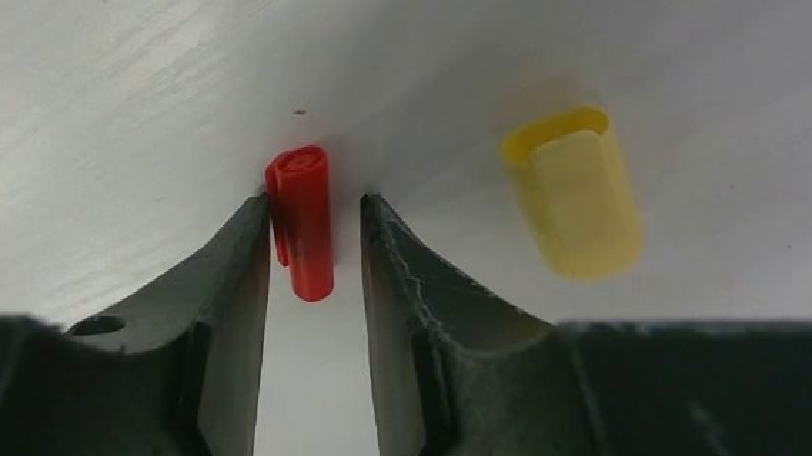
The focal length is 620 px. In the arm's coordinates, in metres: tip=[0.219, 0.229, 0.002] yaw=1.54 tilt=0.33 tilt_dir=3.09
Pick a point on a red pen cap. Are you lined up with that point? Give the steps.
Red pen cap: pixel (304, 223)
Spot straight below the gripper: (314, 206)
Gap right in the image ≈ -0.002 m
Gap up in the image ≈ 0.001 m
Image right, in the arm's axes = (cos(yaw), sin(yaw)) = (cos(1.54), sin(1.54)) = (0.031, 1.000)
Image up, in the arm's axes = (-sin(yaw), cos(yaw)) = (-1.000, 0.031)
Move = gap right × image right + gap up × image up = -0.002 × (0.031, 1.000) + 0.001 × (-1.000, 0.031) = (-0.001, -0.002) m
New position = tip + move = (0.219, 0.229) + (-0.001, -0.002) = (0.218, 0.227) m
Distance to move = √((-0.001)² + (-0.002)²) = 0.002 m
Lined up (within 0.02 m)? 0.002 < 0.02, so yes
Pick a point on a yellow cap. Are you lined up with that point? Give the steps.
Yellow cap: pixel (574, 191)
Spot straight below the gripper: (314, 206)
Gap right in the image ≈ 0.053 m
Gap up in the image ≈ 0.018 m
Image right, in the arm's axes = (cos(yaw), sin(yaw)) = (cos(1.54), sin(1.54)) = (0.031, 1.000)
Image up, in the arm's axes = (-sin(yaw), cos(yaw)) = (-1.000, 0.031)
Move = gap right × image right + gap up × image up = 0.053 × (0.031, 1.000) + 0.018 × (-1.000, 0.031) = (-0.016, 0.054) m
New position = tip + move = (0.219, 0.229) + (-0.016, 0.054) = (0.203, 0.283) m
Distance to move = √((-0.016)² + 0.054²) = 0.056 m
Lined up (within 0.02 m)? 0.056 ≥ 0.02, so no
